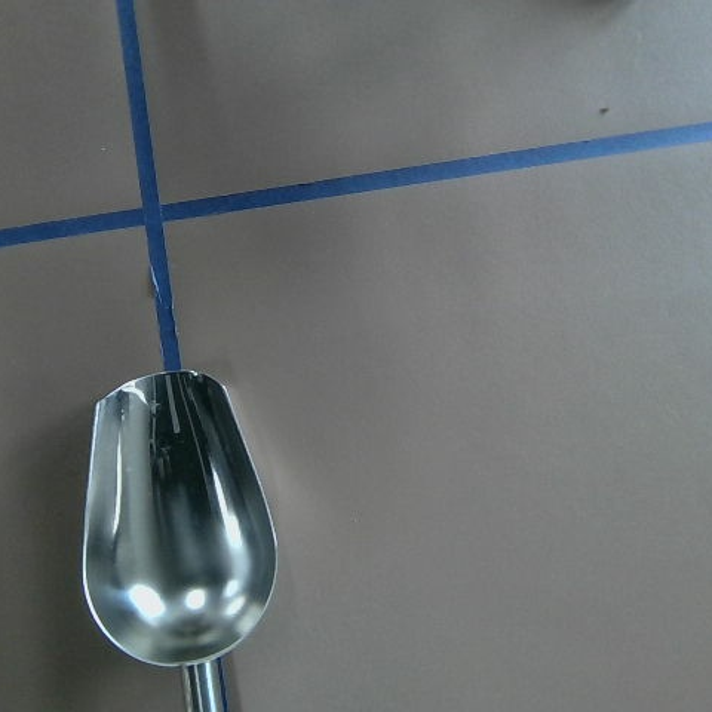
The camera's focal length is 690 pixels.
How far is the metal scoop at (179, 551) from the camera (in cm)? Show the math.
Real size ≈ 14.7 cm
Endpoints: (179, 371), (179, 665)
Apparent size = 665 - 371 = 294 px
Distance = focal length × real size / apparent size = 690 × 14.7 / 294 = 34.5 cm
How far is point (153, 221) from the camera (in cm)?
38.7
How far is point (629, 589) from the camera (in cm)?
37.2
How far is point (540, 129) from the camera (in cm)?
38.2
